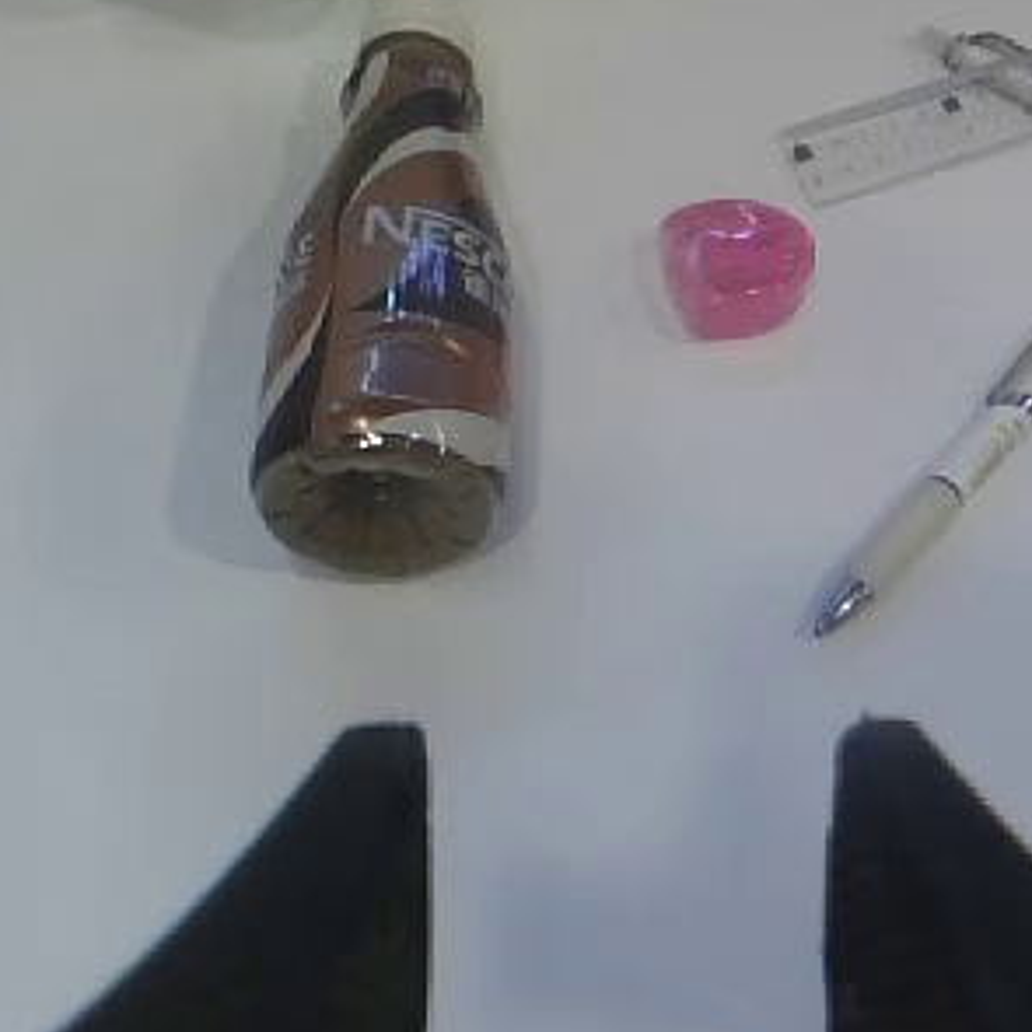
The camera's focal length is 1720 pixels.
The bottle at (383, 442) is approximately 5.4 centimetres in width.
Relative to the camera, the bottle at (383, 442) sits at a depth of 37.1 centimetres.
